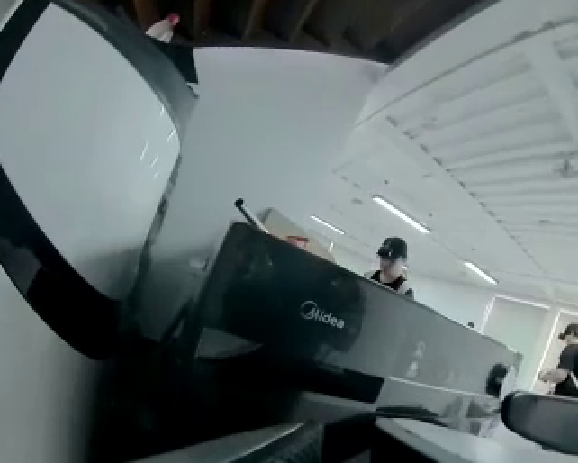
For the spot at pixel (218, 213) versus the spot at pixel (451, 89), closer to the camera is the spot at pixel (218, 213).
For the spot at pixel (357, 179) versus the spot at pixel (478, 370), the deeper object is the spot at pixel (357, 179).
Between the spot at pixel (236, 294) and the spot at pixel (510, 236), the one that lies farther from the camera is the spot at pixel (510, 236).
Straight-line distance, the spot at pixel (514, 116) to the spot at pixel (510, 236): 2.5 m.
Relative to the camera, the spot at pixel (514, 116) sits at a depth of 1.8 m.
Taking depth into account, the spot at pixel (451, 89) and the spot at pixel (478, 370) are 2.5 m apart.
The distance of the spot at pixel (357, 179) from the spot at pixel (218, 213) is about 3.2 m.
